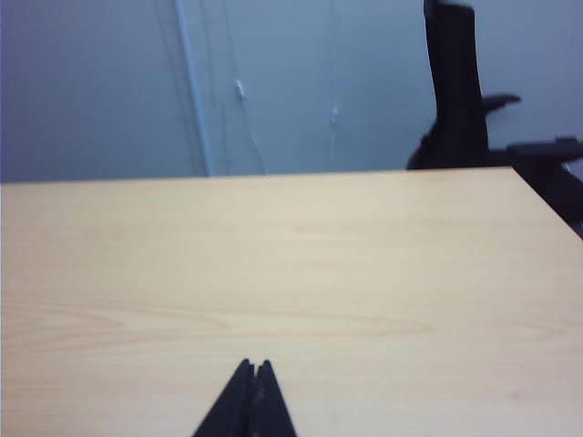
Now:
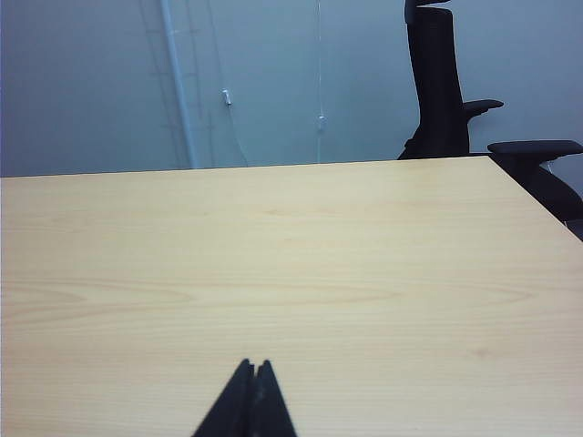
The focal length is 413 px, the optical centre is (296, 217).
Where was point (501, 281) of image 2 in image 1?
[532, 315]
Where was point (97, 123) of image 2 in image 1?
[110, 115]
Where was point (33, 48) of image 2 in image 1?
[46, 40]
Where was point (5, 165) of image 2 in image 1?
[20, 156]
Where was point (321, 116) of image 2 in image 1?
[335, 110]
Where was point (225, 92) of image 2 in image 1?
[239, 85]
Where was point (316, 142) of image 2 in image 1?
[330, 136]
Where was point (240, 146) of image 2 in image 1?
[254, 139]
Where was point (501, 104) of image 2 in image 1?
[518, 98]
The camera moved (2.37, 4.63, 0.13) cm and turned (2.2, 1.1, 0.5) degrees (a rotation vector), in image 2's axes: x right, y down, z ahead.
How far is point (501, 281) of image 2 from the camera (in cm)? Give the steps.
In image 1: (532, 315)
Lens distortion: small
Corrected for the turn = (532, 315) rotated by (-2.2, -1.1, -0.5) degrees = (525, 329)
Shift in y = 329 - 281 = 48 px
Pixels from centre = 329 - 217 = 112 px
Depth = (focal length * move down - pixels from centre * move ahead) / shift = (413 * 4.63 - 112 * 0.13) / 48 = (1912.19 - 14.56) / 48 = 1897.63 / 48 = 39.5 cm
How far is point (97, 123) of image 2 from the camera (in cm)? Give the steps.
In image 1: (110, 115)
Lens distortion: small
Corrected for the turn = (110, 115) rotated by (-2.2, -1.1, -0.5) degrees = (101, 133)
Shift in y = 133 - 123 = 10 px
Pixels from centre = 133 - 217 = -84 px
Depth = (focal length * move down - pixels from centre * move ahead) / shift = (413 * 4.63 - (-84) * 0.13) / 10 = (1912.19 - (-10.92)) / 10 = 1923.11 / 10 = 192.3 cm
